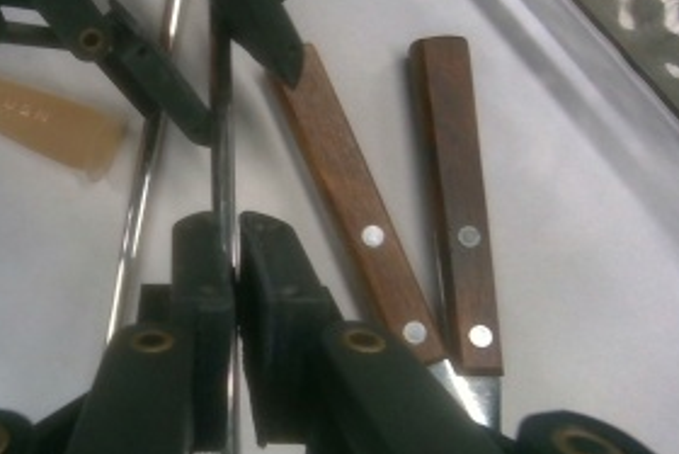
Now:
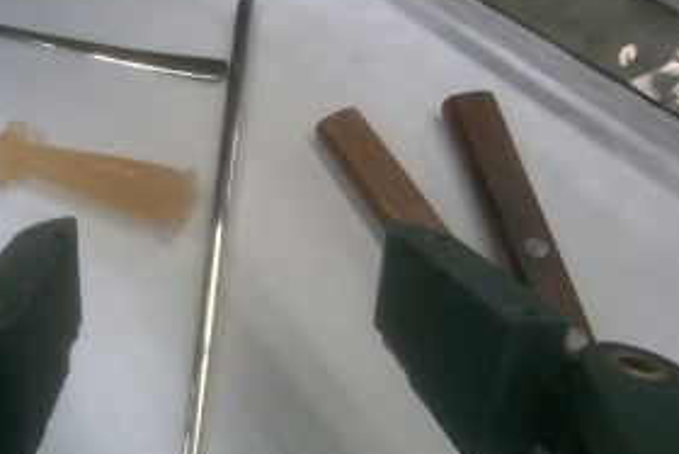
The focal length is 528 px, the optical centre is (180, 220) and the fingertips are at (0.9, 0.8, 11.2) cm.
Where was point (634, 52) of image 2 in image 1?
out of view
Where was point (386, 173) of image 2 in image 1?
[331, 133]
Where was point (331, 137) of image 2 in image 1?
[278, 83]
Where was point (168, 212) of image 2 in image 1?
[86, 158]
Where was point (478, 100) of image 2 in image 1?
[450, 48]
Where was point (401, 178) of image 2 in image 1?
[346, 139]
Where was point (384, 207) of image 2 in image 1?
[323, 175]
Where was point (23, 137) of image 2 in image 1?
out of view
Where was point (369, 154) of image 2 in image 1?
[317, 107]
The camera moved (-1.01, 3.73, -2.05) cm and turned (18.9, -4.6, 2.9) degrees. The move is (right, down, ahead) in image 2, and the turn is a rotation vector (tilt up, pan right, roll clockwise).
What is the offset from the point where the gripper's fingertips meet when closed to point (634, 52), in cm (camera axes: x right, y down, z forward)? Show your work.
In image 1: out of view, so can't triangulate
Depth by eye ≈ 17.2 cm
Right of the camera = (x − centre x) × depth ÷ focal length = (634 − 180) × 17.2 ÷ 528 = 14.8 cm
Down from the camera = (y − centre y) × depth ÷ focal length = (52 − 220) × 17.2 ÷ 528 = -5.5 cm
Offset = (right, down, depth) − fingertips = (14.8, -5.5, 17.2) − (0.9, 0.8, 11.2) = (13.9, -6.3, 6.0) cm
If I closed now, would that point be between the fingertips? no
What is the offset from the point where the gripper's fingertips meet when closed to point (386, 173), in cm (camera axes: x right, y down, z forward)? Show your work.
In image 1: (331, 133)
Lens distortion: small
Without the rotation = (331, 133) rotated by (-18.9, 4.6, -2.9) degrees = (378, 300)
Shift in y = 300 − 173 = 127 px
Pixels from centre = 300 − 220 = 80 px
Depth = (focal length × move down − pixels from centre × move ahead) ÷ shift = (528 × 3.73 − 80 × (-2.05)) ÷ 127 = (1969.44 − (-164)) ÷ 127 = 2133.44 ÷ 127 = 16.8 cm
Right of the camera = (x − centre x) × depth ÷ focal length = (386 − 180) × 16.8 ÷ 528 = 6.6 cm
Down from the camera = (y − centre y) × depth ÷ focal length = (173 − 220) × 16.8 ÷ 528 = -1.5 cm
Offset = (right, down, depth) − fingertips = (6.6, -1.5, 16.8) − (0.9, 0.8, 11.2) = (5.7, -2.3, 5.6) cm
If I closed now, would that point be between the fingertips? no
